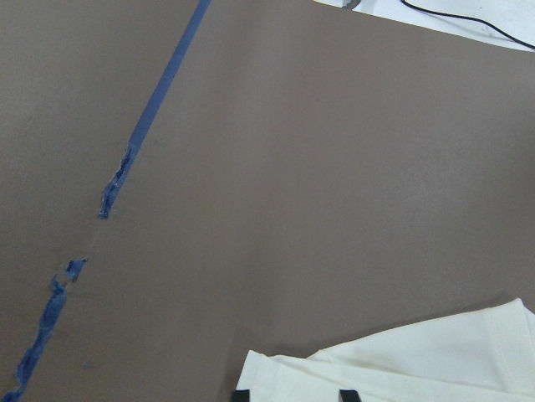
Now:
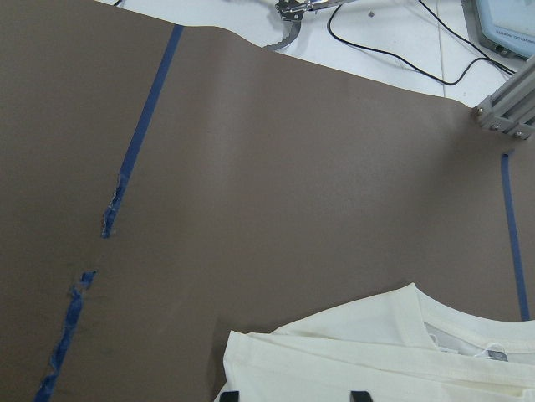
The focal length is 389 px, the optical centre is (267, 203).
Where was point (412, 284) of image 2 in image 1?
[517, 300]
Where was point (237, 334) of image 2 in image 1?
[258, 356]
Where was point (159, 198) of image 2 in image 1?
[173, 174]
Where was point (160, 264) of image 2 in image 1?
[166, 255]
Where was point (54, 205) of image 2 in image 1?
[47, 178]
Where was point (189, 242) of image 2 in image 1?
[206, 229]
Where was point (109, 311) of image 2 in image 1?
[97, 311]
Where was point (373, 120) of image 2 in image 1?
[457, 83]
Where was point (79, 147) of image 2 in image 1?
[85, 112]
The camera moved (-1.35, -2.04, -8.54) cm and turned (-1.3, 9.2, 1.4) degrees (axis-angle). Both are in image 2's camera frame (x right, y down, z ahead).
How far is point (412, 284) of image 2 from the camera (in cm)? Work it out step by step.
Same point in image 1: (517, 300)
Lens distortion: small
Corrected for the turn = (517, 300) rotated by (1.3, -9.2, -1.4) degrees = (437, 278)
Shift in x = 437 - 412 = 25 px
Pixels from centre = 437 - 267 = 170 px
Depth = (focal length × move right - pixels from centre × move ahead) / shift = (389 × (-1.35) - 170 × (-8.54)) / 25 = (-525.15 - (-1451.8)) / 25 = 926.65 / 25 = 37.1 cm
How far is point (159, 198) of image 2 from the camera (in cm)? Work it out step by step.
Same point in image 1: (173, 174)
Lens distortion: small
Corrected for the turn = (173, 174) rotated by (1.3, -9.2, -1.4) degrees = (102, 166)
Shift in x = 102 - 159 = -57 px
Pixels from centre = 102 - 267 = -165 px
Depth = (focal length × move right - pixels from centre × move ahead) / shift = (389 × (-1.35) - (-165) × (-8.54)) / (-57) = (-525.15 - 1409.1) / (-57) = -1934.25 / (-57) = 33.9 cm
